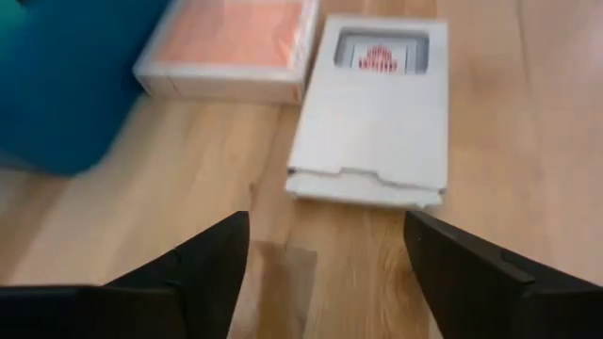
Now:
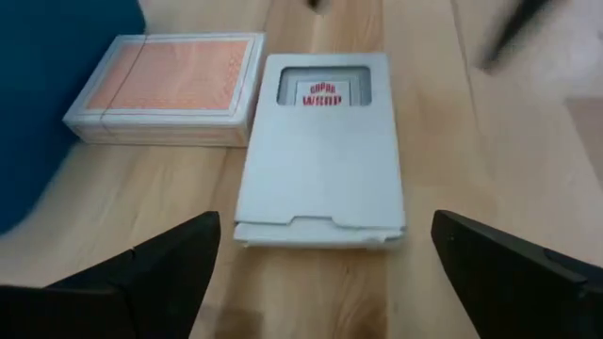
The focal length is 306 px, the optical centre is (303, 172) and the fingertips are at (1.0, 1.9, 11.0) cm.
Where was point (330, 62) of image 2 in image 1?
[389, 27]
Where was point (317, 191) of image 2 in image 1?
[365, 148]
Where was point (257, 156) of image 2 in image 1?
[313, 113]
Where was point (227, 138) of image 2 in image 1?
[284, 95]
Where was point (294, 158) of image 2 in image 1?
[348, 117]
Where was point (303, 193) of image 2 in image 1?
[353, 149]
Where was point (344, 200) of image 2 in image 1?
[390, 158]
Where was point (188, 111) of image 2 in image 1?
[249, 67]
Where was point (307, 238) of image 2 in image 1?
[353, 189]
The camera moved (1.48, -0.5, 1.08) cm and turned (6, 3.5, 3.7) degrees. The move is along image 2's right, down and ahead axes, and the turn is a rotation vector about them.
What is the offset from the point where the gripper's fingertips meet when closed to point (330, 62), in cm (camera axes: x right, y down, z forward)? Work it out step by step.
Match in image 1: (389, 27)
Lens distortion: small
Without the rotation = (389, 27) rotated by (-6, -3.5, -3.7) degrees = (358, 62)
Disparity in x = 358 - 330 = 28 px
Pixels from centre = 358 - 303 = 55 px
Depth = (focal length * move right - pixels from centre * move ahead) / disparity = (306 * 1.48 - 55 * 1.08) / 28 = (452.88 - 59.4) / 28 = 393.48 / 28 = 14.1 cm
Right of the camera = (x - centre x) * depth / focal length = (330 - 303) * 14.1 / 306 = 1.2 cm
Down from the camera = (y - centre y) * depth / focal length = (62 - 172) * 14.1 / 306 = -5.1 cm
From the fingertips = (right, down, depth) - fingertips = (1.2, -5.1, 14.1) - (1.0, 1.9, 11.0) = (0.2, -7.0, 3.1) cm
Would the fingertips close on that exact spot? no
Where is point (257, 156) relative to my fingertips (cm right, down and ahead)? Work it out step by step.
Match in image 1: (313, 113)
Lens distortion: small
Without the rotation = (313, 113) rotated by (-6, -3.5, -3.7) degrees = (292, 146)
Disparity in x = 292 - 257 = 35 px
Pixels from centre = 292 - 303 = -11 px
Depth = (focal length * move right - pixels from centre * move ahead) / disparity = (306 * 1.48 - (-11) * 1.08) / 35 = (452.88 - (-11.88)) / 35 = 464.76 / 35 = 13.3 cm
Right of the camera = (x - centre x) * depth / focal length = (257 - 303) * 13.3 / 306 = -2.0 cm
Down from the camera = (y - centre y) * depth / focal length = (156 - 172) * 13.3 / 306 = -0.7 cm
From the fingertips = (right, down, depth) - fingertips = (-2.0, -0.7, 13.3) - (1.0, 1.9, 11.0) = (-3.0, -2.6, 2.3) cm
Would the fingertips close on that exact spot? no
